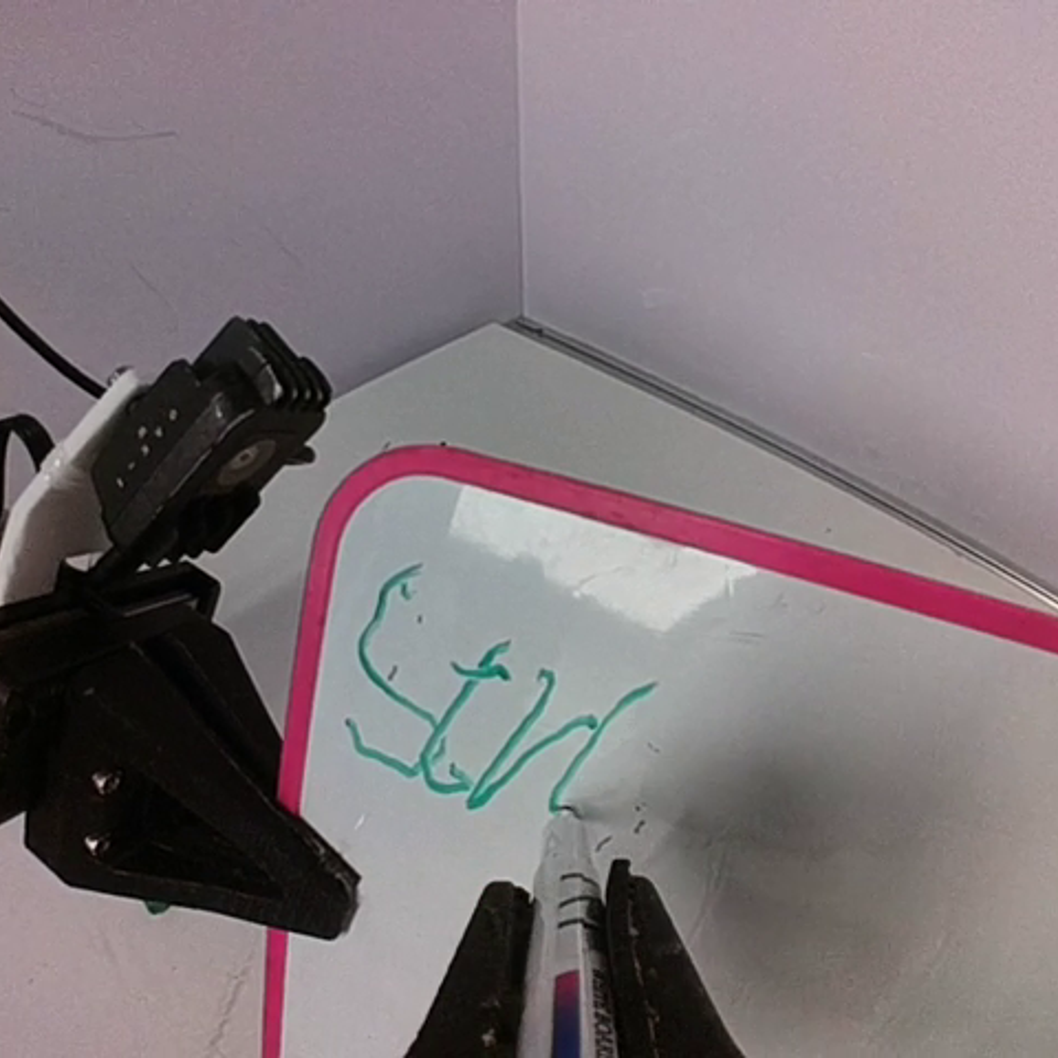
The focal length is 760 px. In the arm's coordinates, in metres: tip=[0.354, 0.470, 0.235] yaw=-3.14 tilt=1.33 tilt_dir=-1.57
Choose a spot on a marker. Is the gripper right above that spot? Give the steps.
Marker: pixel (567, 1015)
Going straight down, the gripper lands at: (581, 910)
Error right in the picture ≈ -0.002 m
Error up in the picture ≈ -0.021 m
Picture right, in the arm's axes = (cos(yaw), sin(yaw)) = (cos(-3.14), sin(-3.14)) = (-1.000, -0.002)
Picture up, in the arm's axes = (-sin(yaw), cos(yaw)) = (0.002, -1.000)
Move = error right · picture right + error up · picture up = -0.002 · (-1.000, -0.002) + (-0.021) · (0.002, -1.000) = (0.002, 0.021) m
Target = tip + move = (0.354, 0.470) + (0.002, 0.021) = (0.356, 0.491) m
Distance to move = √(0.002² + 0.021²) = 0.021 m
Lined up (within 0.02 m)? 0.021 ≥ 0.02, so no
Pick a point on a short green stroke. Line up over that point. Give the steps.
Short green stroke: pixel (508, 761)
Going straight down, the gripper lands at: (581, 910)
Error right in the picture ≈ -0.014 m
Error up in the picture ≈ 0.043 m
Picture right, in the arm's axes = (cos(yaw), sin(yaw)) = (cos(-3.14), sin(-3.14)) = (-1.000, -0.002)
Picture up, in the arm's axes = (-sin(yaw), cos(yaw)) = (0.002, -1.000)
Move = error right · picture right + error up · picture up = -0.014 · (-1.000, -0.002) + 0.043 · (0.002, -1.000) = (0.014, -0.043) m
Target = tip + move = (0.354, 0.470) + (0.014, -0.043) = (0.368, 0.427) m
Distance to move = √(0.014² + (-0.043)²) = 0.045 m
Already lined up (within 0.02 m)? 0.045 ≥ 0.02, so no
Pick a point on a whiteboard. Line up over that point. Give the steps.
Whiteboard: pixel (935, 816)
Going straight down, the gripper lands at: (581, 910)
Error right in the picture ≈ 0.065 m
Error up in the picture ≈ 0.020 m
Picture right, in the arm's axes = (cos(yaw), sin(yaw)) = (cos(-3.14), sin(-3.14)) = (-1.000, -0.002)
Picture up, in the arm's axes = (-sin(yaw), cos(yaw)) = (0.002, -1.000)
Move = error right · picture right + error up · picture up = 0.065 · (-1.000, -0.002) + 0.020 · (0.002, -1.000) = (-0.065, -0.020) m
Target = tip + move = (0.354, 0.470) + (-0.065, -0.020) = (0.289, 0.450) m
Distance to move = √((-0.065)² + (-0.020)²) = 0.068 m
Already lined up (within 0.02 m)? 0.068 ≥ 0.02, so no
